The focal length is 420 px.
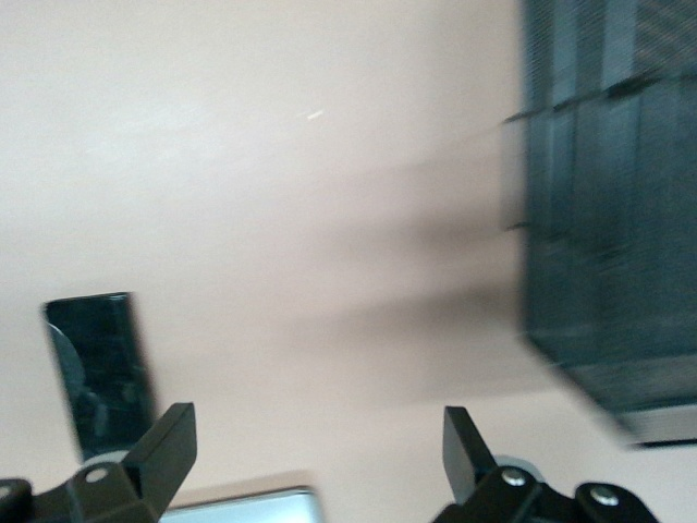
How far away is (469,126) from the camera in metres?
0.343

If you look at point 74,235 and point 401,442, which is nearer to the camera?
point 74,235

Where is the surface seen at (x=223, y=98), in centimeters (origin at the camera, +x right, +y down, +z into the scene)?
(-10.1, -13.1, 33.3)

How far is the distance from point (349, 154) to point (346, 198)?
1.43 inches

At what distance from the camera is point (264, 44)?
1.068ft

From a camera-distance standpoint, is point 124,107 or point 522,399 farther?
point 522,399

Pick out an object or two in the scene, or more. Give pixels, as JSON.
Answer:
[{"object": "mesh tray", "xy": [610, 218]}]

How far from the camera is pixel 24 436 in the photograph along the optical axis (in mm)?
389

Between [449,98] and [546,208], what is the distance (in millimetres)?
116

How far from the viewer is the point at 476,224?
36.0 cm

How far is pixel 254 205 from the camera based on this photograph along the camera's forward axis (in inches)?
13.83

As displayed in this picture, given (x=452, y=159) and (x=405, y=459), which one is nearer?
(x=452, y=159)

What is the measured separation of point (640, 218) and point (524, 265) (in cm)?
13.7

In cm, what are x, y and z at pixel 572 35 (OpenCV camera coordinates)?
(13.4, -13.8, 25.3)

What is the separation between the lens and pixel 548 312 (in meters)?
0.327

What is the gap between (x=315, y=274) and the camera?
36.5 centimetres

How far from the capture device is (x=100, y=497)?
0.098 m

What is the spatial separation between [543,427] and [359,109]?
13.45 inches
